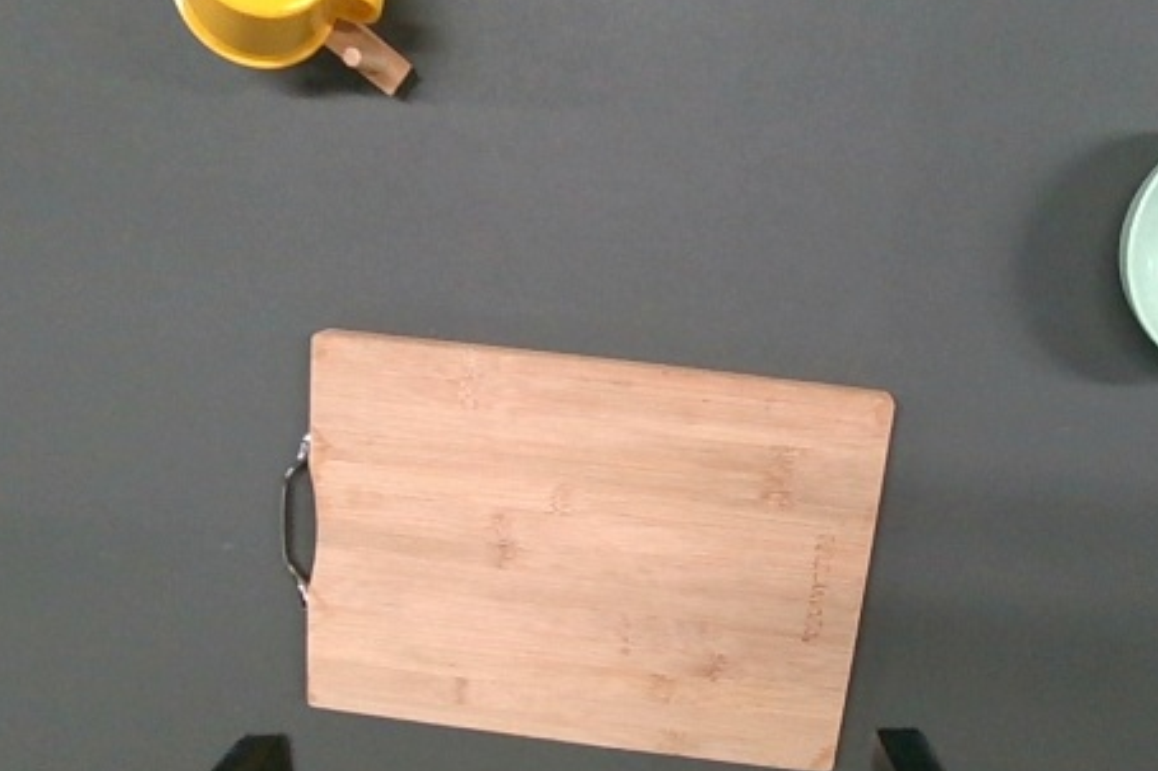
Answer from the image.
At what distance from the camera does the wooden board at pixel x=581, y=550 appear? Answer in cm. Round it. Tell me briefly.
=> The depth of the wooden board at pixel x=581, y=550 is 58 centimeters.
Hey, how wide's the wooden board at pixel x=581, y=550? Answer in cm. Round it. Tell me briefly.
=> Width-wise, the wooden board at pixel x=581, y=550 comes in at 33 centimeters.
